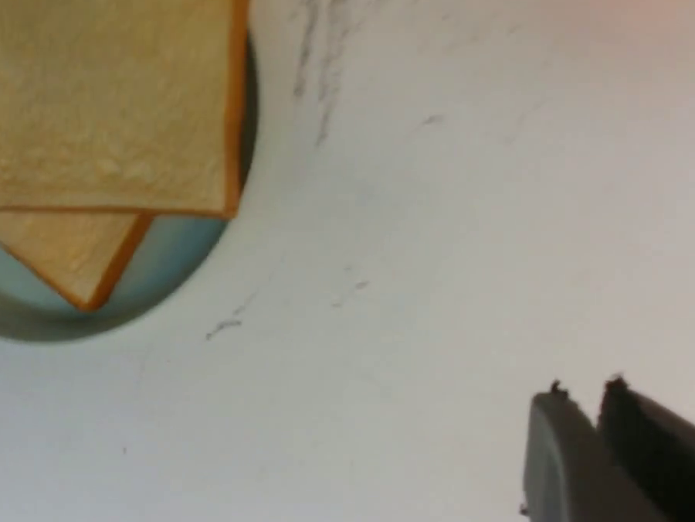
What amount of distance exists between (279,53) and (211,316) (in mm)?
117

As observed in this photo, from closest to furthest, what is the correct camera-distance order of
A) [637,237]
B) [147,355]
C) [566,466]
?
[566,466] < [637,237] < [147,355]

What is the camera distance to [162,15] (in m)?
0.27

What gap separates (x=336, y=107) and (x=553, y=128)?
8.8cm

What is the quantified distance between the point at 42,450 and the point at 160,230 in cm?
11.7

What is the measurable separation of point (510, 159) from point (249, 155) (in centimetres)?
10.9

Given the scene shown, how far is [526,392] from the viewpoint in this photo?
28.8cm

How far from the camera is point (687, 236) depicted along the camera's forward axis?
0.915 feet

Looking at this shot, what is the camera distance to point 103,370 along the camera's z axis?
1.025 ft

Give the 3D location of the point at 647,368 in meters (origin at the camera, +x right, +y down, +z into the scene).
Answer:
(0.117, 0.042, 0.282)

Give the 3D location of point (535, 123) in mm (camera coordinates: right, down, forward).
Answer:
(75, -55, 286)

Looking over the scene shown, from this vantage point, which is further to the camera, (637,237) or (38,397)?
(38,397)

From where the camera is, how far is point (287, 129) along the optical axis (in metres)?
0.30

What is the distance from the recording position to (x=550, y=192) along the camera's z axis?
285 mm

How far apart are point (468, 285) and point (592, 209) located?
5.6 centimetres

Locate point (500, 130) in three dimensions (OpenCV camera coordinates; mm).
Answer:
(61, -53, 288)

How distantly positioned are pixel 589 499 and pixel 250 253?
0.23 m

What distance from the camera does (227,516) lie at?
0.30 metres

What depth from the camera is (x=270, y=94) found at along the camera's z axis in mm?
301

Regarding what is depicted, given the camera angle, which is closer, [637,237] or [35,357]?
[637,237]

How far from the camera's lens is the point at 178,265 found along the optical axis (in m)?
0.30

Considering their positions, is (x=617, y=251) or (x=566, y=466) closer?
(x=566, y=466)

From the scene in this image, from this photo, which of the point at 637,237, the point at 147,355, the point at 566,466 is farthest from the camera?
the point at 147,355
